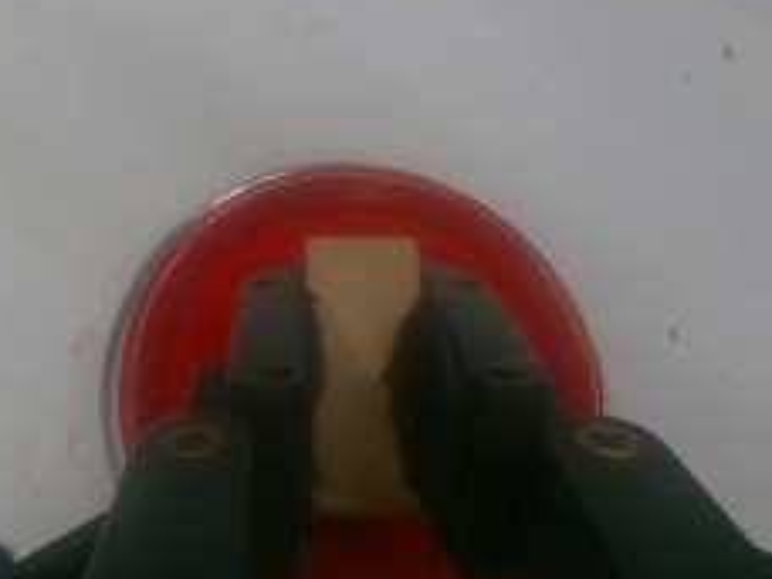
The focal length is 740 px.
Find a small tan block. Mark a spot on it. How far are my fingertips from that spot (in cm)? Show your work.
Where the fingertips would meet: pixel (354, 364), depth ≈ 11.2 cm
Small tan block: pixel (360, 367), depth ≈ 9.7 cm
Forward = object depth - fingertip depth = 9.7 - 11.2 = -1.5 cm
Right of the fingertips ≈ 0.0 cm
Down from the fingertips ≈ -0.1 cm
Distance = √(forward² + right² + down²) = √((-1.5)² + 0.0² + (-0.1)²) = 1.5 cm
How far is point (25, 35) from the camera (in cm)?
14.5
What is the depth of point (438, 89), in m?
0.152
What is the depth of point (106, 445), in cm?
12.0
